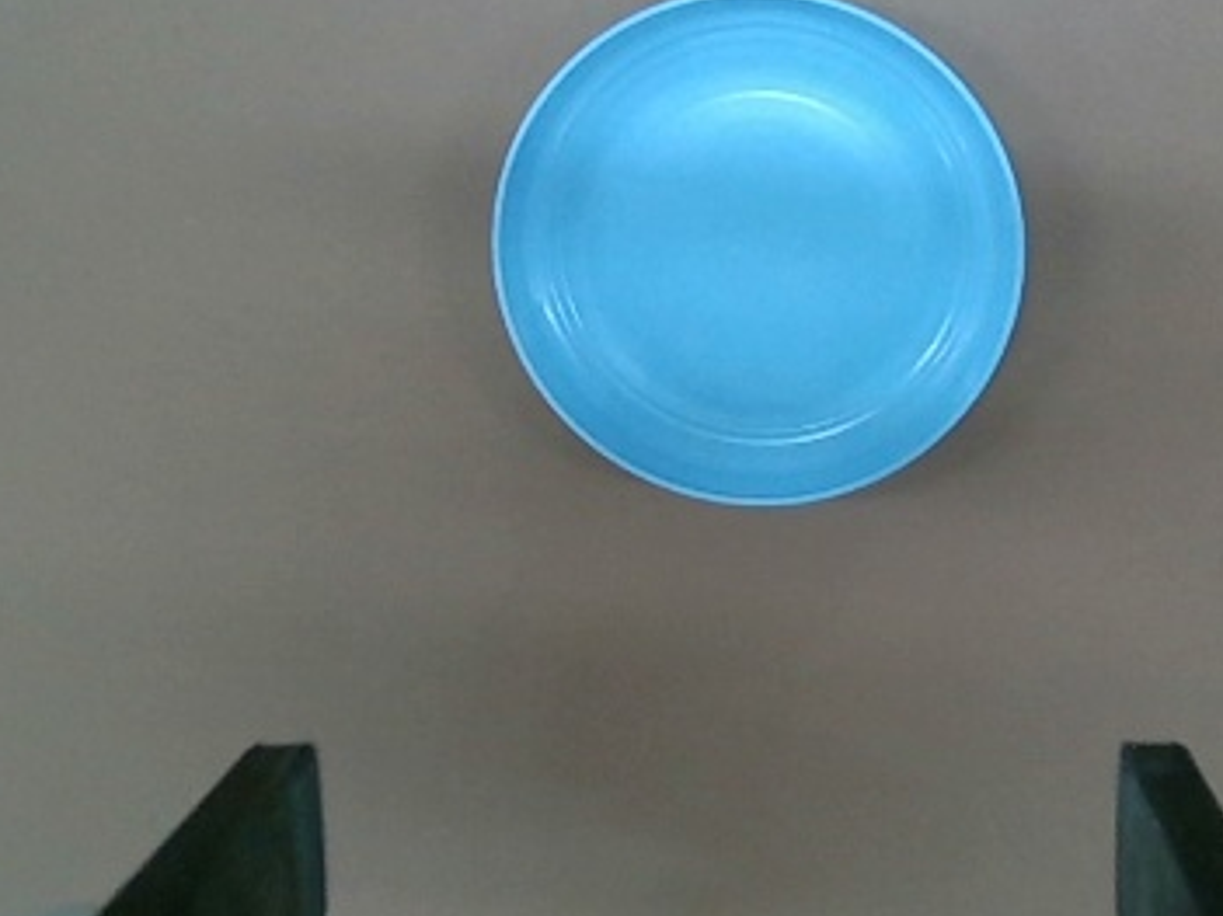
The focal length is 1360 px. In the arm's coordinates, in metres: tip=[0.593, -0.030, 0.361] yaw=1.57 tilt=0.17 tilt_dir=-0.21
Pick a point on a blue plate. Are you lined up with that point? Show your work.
Blue plate: at (754, 203)
Going straight down, the gripper lands at: (814, 184)
Gap right in the picture ≈ -0.023 m
Gap up in the picture ≈ -0.007 m
Picture right, in the arm's axes = (cos(yaw), sin(yaw)) = (cos(1.57), sin(1.57)) = (0.001, 1.000)
Picture up, in the arm's axes = (-sin(yaw), cos(yaw)) = (-1.000, 0.001)
Move = gap right × picture right + gap up × picture up = -0.023 × (0.001, 1.000) + (-0.007) × (-1.000, 0.001) = (0.007, -0.023) m
Target = tip + move = (0.593, -0.030) + (0.007, -0.023) = (0.600, -0.053) m
Distance to move = √(0.007² + (-0.023)²) = 0.024 m
Lined up (within 0.02 m)? 0.024 ≥ 0.02, so no
